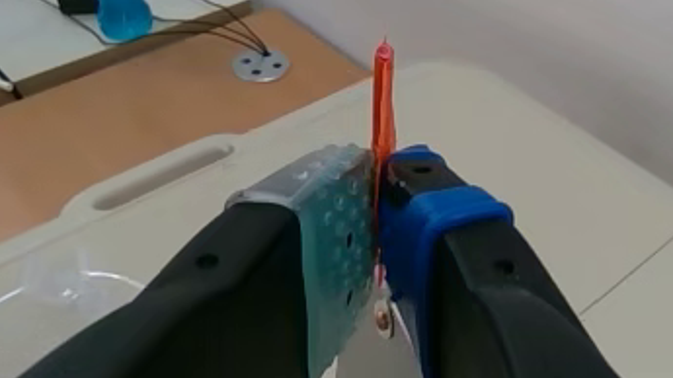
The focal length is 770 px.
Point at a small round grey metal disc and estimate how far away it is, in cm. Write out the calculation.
Pixel: (252, 67)
Opposite edges: (233, 65), (289, 65)
Apparent size = 289 - 233 = 56 px
Real size ~ 7.5 cm
Distance from the camera = focal length * real size / apparent size = 770 * 7.5 / 56 = 103.1 cm
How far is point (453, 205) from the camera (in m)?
0.105
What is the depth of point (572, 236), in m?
0.518
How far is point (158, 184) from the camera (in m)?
0.536
